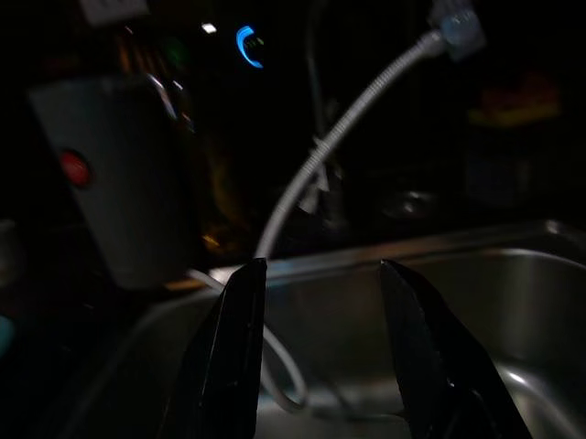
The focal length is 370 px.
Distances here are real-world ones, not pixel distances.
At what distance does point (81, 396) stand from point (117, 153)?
23.8 cm

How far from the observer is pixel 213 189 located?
0.471m

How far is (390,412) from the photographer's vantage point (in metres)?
0.456

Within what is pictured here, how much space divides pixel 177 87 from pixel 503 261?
0.439m

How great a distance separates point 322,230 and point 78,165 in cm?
29.7

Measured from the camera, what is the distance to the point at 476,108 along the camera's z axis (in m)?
0.461

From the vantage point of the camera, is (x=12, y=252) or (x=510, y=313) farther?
(x=12, y=252)

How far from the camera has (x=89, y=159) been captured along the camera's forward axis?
0.379m

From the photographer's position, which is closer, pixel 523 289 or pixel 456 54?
pixel 456 54

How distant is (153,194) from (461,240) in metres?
0.365

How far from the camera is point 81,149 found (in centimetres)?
37.4

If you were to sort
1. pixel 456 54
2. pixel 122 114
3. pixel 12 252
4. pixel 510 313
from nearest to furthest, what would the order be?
1. pixel 456 54
2. pixel 122 114
3. pixel 510 313
4. pixel 12 252

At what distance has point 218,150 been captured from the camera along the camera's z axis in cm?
46.0

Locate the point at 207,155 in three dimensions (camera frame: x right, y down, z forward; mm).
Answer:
(-108, -70, 458)

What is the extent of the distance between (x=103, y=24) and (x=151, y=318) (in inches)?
14.10

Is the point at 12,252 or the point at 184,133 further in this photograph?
the point at 12,252

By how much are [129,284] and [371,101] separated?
35.0 cm

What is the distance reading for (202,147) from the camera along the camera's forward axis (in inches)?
17.91

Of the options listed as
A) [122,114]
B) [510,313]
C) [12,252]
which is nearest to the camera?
[122,114]

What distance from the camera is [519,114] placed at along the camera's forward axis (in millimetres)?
419

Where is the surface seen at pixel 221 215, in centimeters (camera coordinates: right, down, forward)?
(-9.6, 0.5, 48.4)

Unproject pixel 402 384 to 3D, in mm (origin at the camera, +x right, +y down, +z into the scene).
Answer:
(25, 40, 85)

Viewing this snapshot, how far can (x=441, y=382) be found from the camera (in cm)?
6.6
